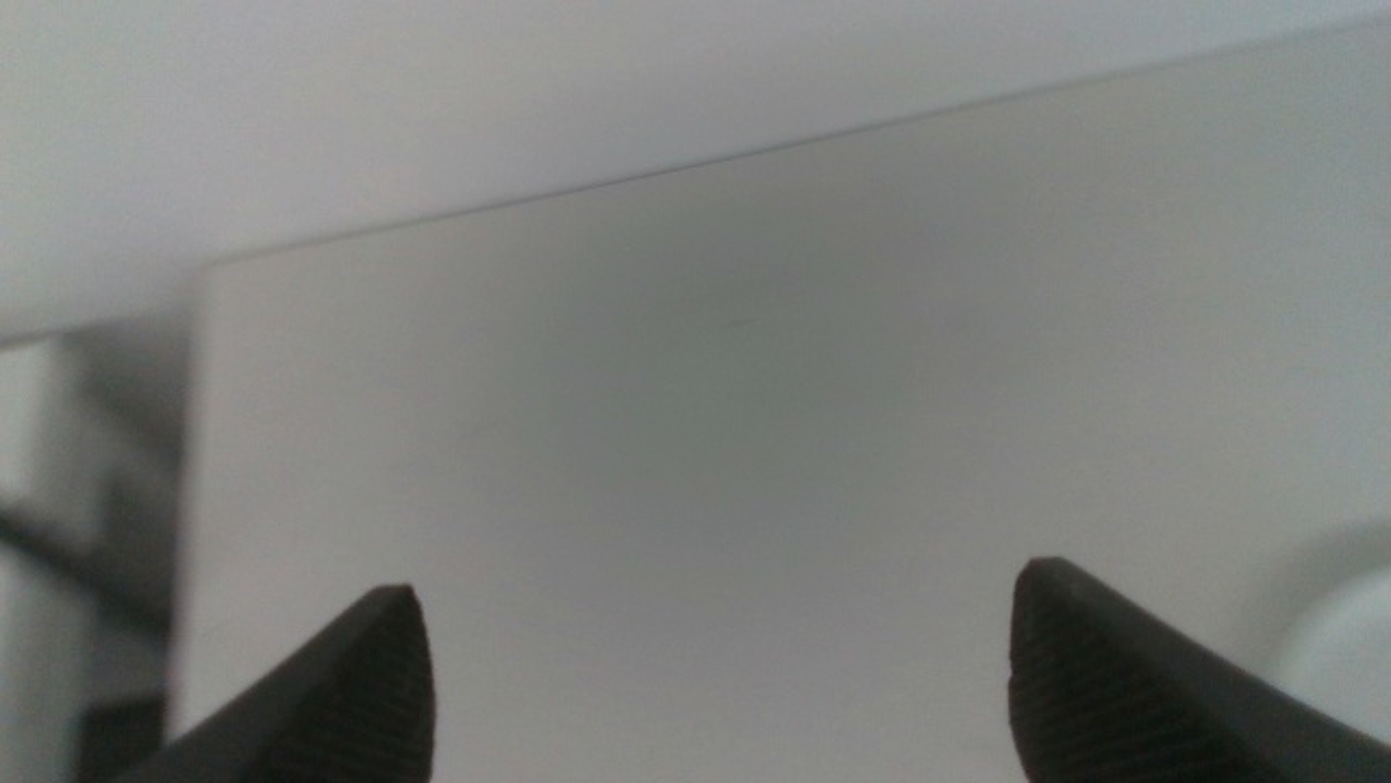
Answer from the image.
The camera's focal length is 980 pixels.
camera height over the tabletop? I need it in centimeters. The lens's height over the tabletop is 41.7 cm.
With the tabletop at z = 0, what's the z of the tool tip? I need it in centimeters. To bring its tips level with the tabletop, the hand must descend 30.0 cm.
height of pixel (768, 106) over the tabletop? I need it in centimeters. Relative to the tabletop, the height of pixel (768, 106) is 3.7 cm.
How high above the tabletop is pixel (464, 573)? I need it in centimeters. Measured up from the tabletop, pixel (464, 573) is at 0.0 cm.
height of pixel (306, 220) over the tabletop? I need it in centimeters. Relative to the tabletop, the height of pixel (306, 220) is 1.9 cm.
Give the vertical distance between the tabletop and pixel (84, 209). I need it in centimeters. Relative to the tabletop, the height of pixel (84, 209) is 5.8 cm.
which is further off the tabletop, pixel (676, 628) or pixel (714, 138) The one that's higher is pixel (714, 138).
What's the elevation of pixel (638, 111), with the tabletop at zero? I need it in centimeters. Measured up from the tabletop, pixel (638, 111) is at 5.1 cm.
